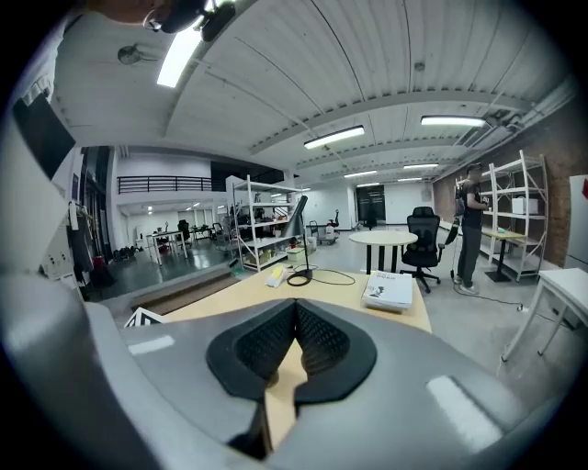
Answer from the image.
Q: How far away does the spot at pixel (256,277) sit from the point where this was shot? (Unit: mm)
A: Approximately 874 millimetres.
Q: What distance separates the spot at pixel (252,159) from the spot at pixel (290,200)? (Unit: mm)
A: That's roughly 1547 millimetres.
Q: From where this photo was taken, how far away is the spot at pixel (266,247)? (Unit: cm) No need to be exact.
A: 308 centimetres.
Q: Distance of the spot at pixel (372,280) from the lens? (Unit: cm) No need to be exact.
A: Approximately 58 centimetres.
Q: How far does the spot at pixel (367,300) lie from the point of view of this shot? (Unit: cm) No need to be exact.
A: It's about 47 centimetres away.
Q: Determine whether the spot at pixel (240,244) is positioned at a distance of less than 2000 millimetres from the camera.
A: No.
